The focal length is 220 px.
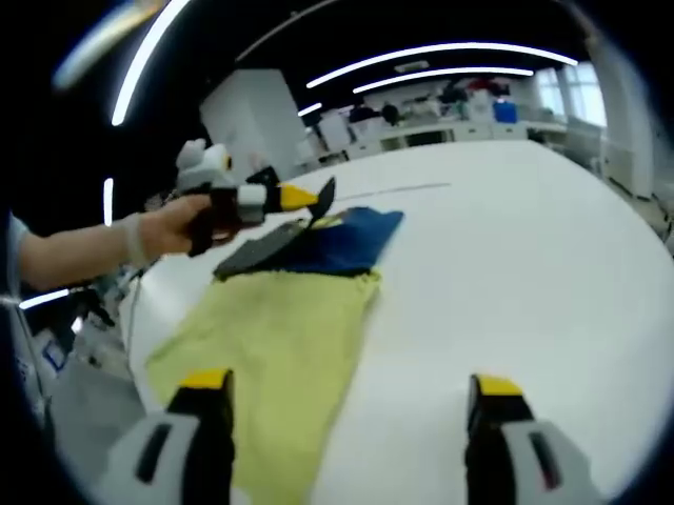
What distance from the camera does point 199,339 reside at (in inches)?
10.04

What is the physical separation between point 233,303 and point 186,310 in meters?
0.154

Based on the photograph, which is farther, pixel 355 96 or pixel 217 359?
pixel 355 96

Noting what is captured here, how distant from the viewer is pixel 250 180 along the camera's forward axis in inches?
99.39

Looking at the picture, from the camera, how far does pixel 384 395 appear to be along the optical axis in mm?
134

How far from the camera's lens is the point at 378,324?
0.615 feet

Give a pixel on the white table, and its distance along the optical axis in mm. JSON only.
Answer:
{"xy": [526, 263], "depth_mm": 172}

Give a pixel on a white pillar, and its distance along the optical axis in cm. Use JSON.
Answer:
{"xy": [258, 121], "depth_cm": 220.8}

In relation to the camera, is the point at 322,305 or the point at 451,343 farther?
the point at 322,305

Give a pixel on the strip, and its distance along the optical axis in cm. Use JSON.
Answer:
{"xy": [404, 189], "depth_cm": 44.1}

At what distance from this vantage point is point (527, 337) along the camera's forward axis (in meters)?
0.120

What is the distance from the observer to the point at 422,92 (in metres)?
4.288

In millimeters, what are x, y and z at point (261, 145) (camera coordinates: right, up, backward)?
(-1098, 1626, -2370)

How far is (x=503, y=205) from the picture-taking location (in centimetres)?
26.8

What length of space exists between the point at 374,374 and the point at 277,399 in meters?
0.081

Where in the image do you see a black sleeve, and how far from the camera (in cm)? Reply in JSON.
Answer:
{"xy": [263, 245], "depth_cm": 42.6}

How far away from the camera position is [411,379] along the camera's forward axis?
0.449ft

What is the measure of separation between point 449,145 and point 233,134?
290.0 centimetres

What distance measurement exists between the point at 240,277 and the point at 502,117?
106.30 inches

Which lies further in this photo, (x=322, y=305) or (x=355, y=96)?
(x=355, y=96)

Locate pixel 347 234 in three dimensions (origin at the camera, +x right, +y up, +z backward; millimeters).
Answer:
(0, 57, -337)
